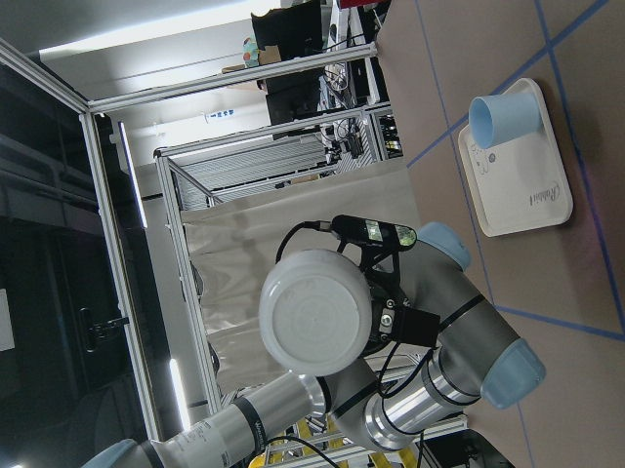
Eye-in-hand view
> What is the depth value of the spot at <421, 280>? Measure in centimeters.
54.9 cm, roughly.
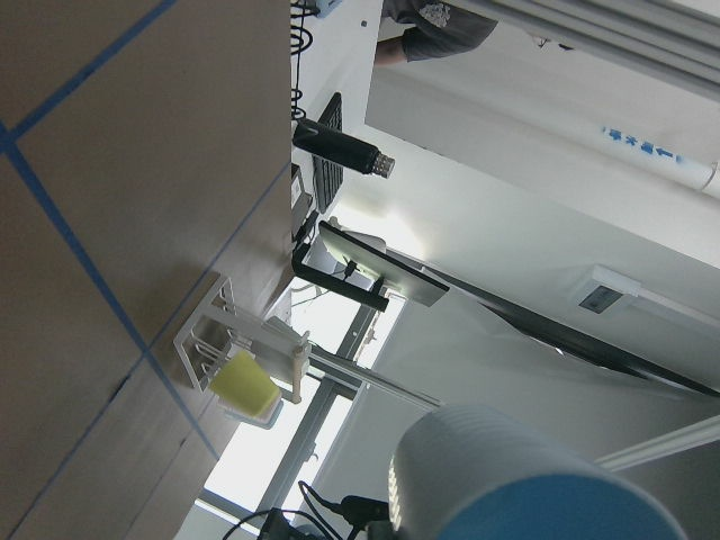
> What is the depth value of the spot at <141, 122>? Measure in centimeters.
46.2 cm, roughly.
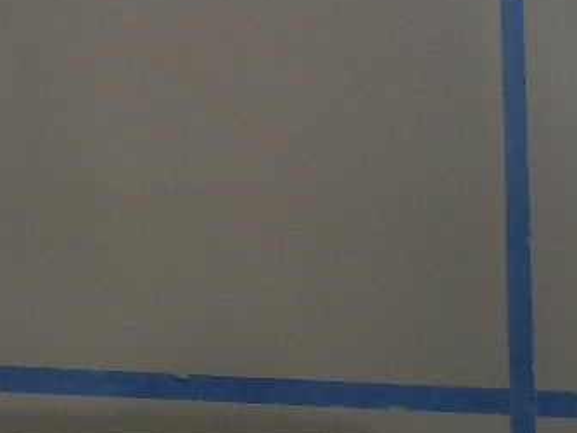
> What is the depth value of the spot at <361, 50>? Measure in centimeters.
34.8 cm, roughly.
